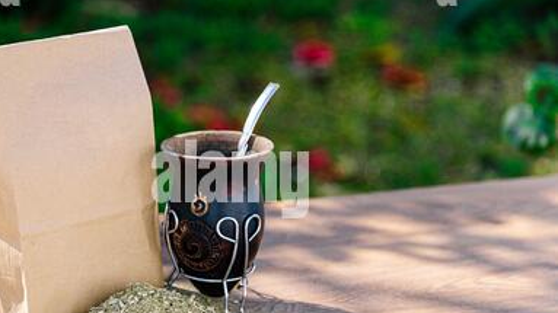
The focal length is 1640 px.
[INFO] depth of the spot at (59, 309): 41 in
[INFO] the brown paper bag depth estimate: 41 in
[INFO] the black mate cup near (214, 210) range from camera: 41 in
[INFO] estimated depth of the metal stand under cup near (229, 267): 42 in
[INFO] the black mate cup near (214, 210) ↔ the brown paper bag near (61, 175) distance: 4 in
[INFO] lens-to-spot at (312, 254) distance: 47 in
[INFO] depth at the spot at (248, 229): 42 in
